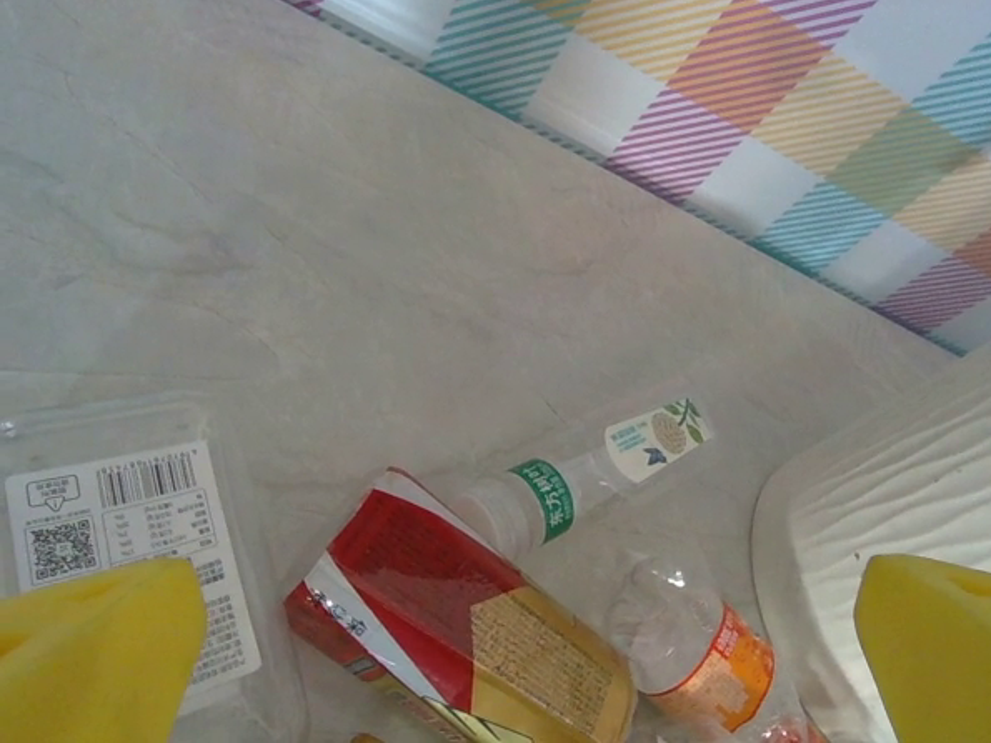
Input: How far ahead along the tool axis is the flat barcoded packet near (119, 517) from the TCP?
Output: 10.3 cm.
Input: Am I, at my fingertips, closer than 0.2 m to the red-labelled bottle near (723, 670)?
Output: no
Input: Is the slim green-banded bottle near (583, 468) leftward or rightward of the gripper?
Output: right
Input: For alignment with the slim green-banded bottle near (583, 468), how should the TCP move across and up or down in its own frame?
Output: Move the gripper 2.9 cm right and 12.4 cm down.
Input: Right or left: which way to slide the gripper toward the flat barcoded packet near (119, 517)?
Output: Left, no doubt.
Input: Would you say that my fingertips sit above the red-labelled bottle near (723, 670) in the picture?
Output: Yes.
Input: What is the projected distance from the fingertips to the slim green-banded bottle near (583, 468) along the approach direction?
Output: That'd be 19.5 cm.
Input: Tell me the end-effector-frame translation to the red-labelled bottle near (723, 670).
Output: The hand-frame displacement from the fingertips to the red-labelled bottle near (723, 670) is 9.2 cm right, 19.3 cm down and 13.5 cm forward.
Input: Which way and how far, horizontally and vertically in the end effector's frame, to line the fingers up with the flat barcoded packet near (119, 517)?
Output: Aligning the claw with the flat barcoded packet near (119, 517) in the tool frame takes 13.7 cm left and 7.6 cm down.
